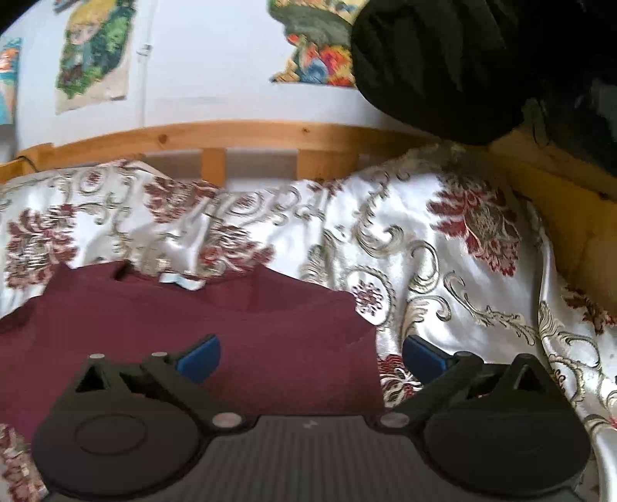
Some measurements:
From the lens, the spot at 474,272 is about 11.8 inches away.
Depth-wise, of the spot at 375,221 and the spot at 153,127, the nearer is the spot at 375,221.
Seen from the camera, the spot at 96,368 lies at a depth of 2.8 inches.
The estimated depth of the spot at 477,102 from the camera is 10.0 inches.
The real-world distance between the spot at 96,368 and the spot at 153,127 is approximately 23.0 inches.
Out of the spot at 506,429 and the spot at 386,271, the one further from the camera is the spot at 386,271.
The spot at 375,221 and the spot at 477,102 are 8.4 inches apart.
